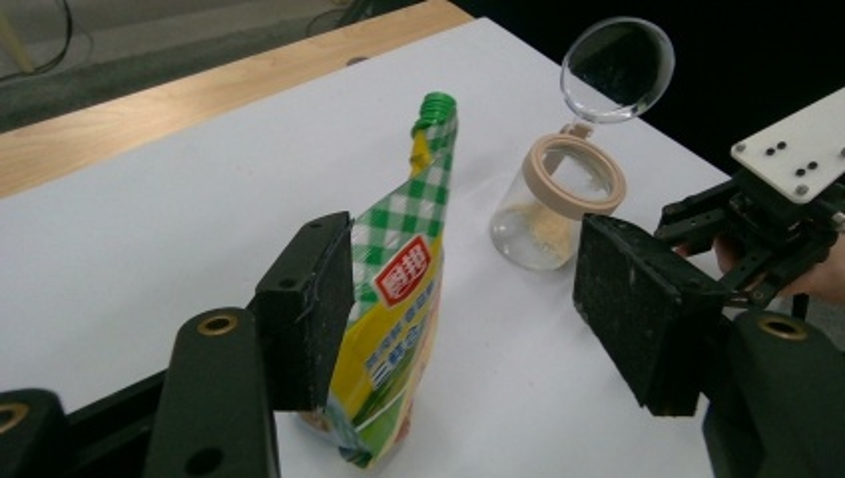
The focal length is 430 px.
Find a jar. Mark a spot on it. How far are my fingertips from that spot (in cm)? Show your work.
Where the fingertips would meet: at (461, 246), depth ≈ 11.2 cm
Jar: at (529, 238), depth ≈ 36.5 cm
Forward = object depth - fingertip depth = 36.5 - 11.2 = 25.3 cm
Right of the fingertips ≈ 8.0 cm
Down from the fingertips ≈ -0.3 cm
Straight-line distance = √(forward² + right² + down²) = √(25.3² + 8.0² + (-0.3)²) = 26.5 cm
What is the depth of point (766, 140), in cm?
26.5
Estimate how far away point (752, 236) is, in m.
0.30
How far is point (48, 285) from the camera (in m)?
0.28
